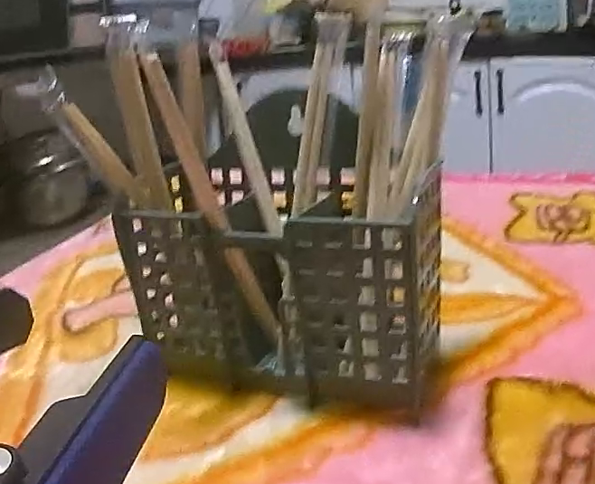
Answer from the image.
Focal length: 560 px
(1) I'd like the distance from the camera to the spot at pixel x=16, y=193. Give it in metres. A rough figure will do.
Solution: 1.14 meters.
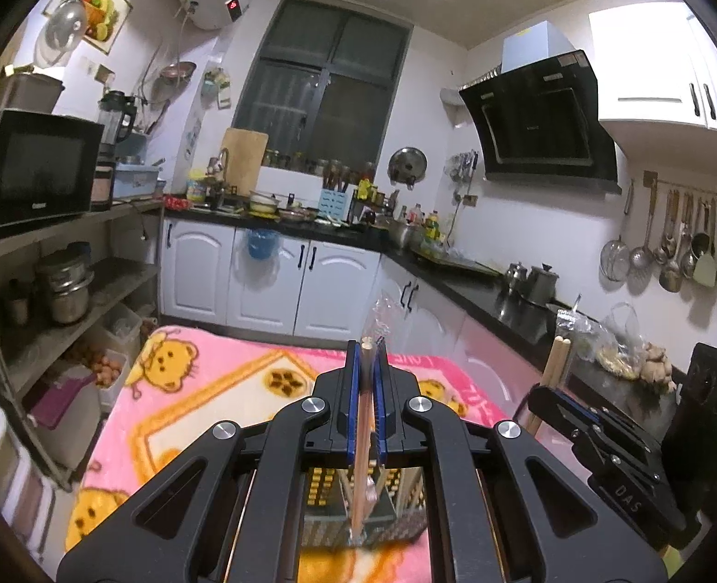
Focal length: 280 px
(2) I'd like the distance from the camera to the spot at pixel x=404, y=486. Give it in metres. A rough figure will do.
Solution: 0.27 meters.
